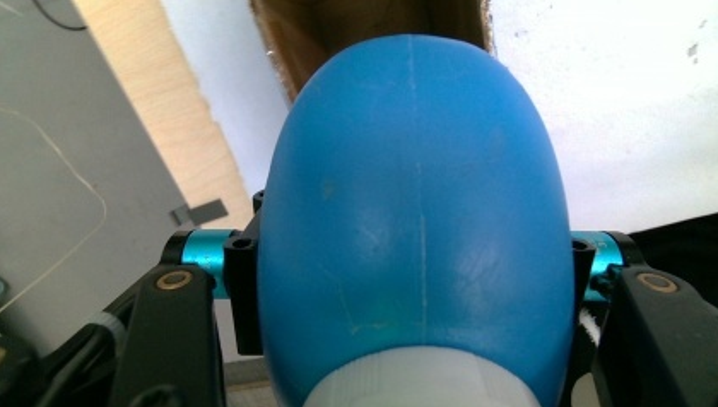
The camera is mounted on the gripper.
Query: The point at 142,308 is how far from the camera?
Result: 6.5 centimetres
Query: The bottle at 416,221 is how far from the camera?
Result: 6.6 centimetres
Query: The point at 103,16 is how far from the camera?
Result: 32.7 centimetres
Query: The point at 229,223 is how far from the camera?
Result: 42.1 centimetres
